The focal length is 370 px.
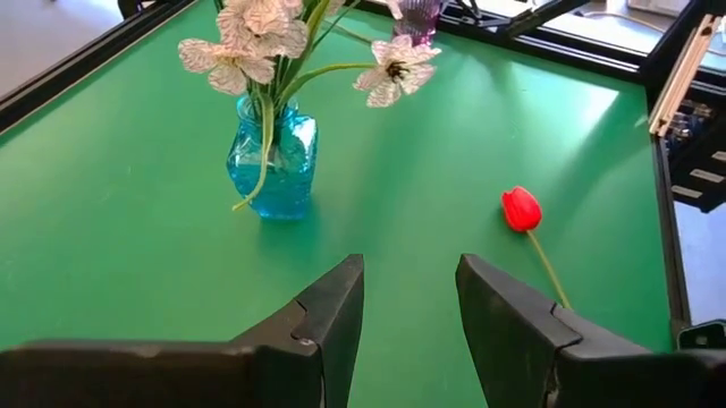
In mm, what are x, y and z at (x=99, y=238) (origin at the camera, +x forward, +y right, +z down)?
(350, -257, 29)

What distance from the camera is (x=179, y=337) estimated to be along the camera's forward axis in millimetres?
304

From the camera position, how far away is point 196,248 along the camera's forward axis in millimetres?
353

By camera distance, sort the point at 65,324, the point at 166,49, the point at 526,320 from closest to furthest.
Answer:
the point at 526,320 < the point at 65,324 < the point at 166,49

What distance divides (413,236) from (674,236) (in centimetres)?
29.8

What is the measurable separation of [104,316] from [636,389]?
1.225 ft

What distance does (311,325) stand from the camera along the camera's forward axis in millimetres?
66

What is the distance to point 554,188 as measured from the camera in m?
0.44

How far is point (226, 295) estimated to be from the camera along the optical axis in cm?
32.8

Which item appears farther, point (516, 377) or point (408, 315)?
point (408, 315)

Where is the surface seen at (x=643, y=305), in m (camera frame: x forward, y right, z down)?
(0.357, 0.273, 0.096)

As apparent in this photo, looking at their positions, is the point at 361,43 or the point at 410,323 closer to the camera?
the point at 410,323

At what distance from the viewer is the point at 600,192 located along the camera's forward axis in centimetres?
44.3

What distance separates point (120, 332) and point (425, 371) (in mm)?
255

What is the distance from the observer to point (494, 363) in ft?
0.27

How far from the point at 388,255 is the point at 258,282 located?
12.7 cm

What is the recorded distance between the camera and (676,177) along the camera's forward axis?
0.63m
